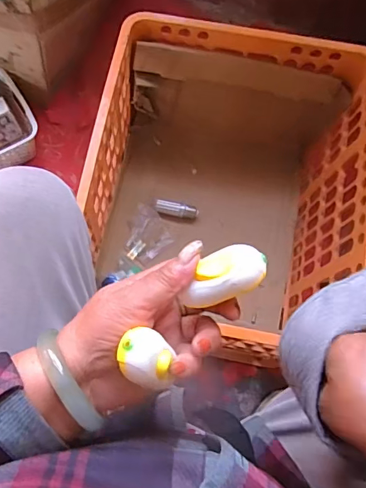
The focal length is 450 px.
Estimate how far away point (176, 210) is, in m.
0.86
